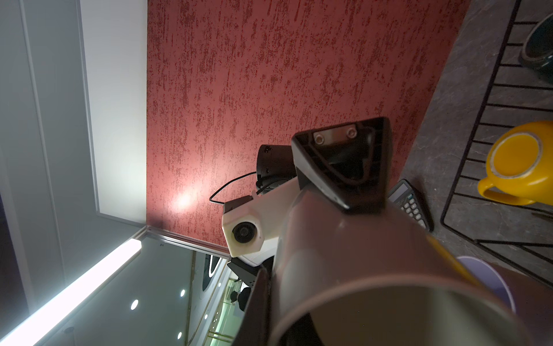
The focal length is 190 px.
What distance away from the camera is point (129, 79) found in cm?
71.0

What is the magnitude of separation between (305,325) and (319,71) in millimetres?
684

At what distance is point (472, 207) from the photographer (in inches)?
14.95

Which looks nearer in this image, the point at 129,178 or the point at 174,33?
the point at 174,33

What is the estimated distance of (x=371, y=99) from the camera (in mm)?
643

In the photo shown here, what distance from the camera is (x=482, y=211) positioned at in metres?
0.36

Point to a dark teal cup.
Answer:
(538,45)

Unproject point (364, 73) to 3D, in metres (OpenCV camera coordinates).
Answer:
(0.295, -0.288, 0.623)

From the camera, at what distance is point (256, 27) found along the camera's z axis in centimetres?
61.9

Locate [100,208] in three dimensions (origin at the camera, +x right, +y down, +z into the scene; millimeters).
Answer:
(-800, 171, 899)

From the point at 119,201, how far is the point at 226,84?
0.70 meters

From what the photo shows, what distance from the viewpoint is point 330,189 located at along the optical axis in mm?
92

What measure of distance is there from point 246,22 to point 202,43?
0.16m

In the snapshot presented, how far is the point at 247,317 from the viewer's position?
65 mm

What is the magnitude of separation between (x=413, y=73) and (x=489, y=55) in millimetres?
205

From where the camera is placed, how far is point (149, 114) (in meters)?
0.74
